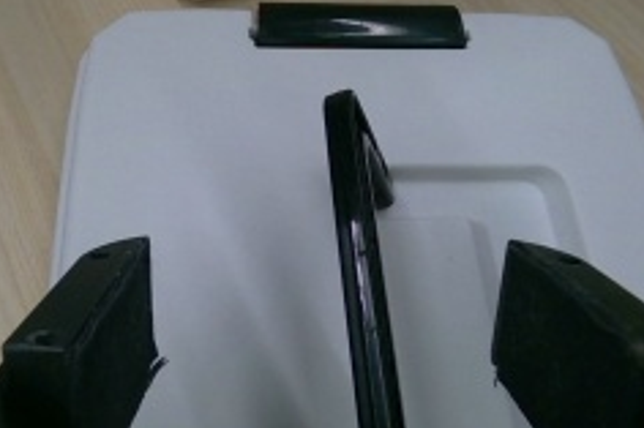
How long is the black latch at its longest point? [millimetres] Best guess, 67 mm.
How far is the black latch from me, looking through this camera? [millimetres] It's 188 mm away.
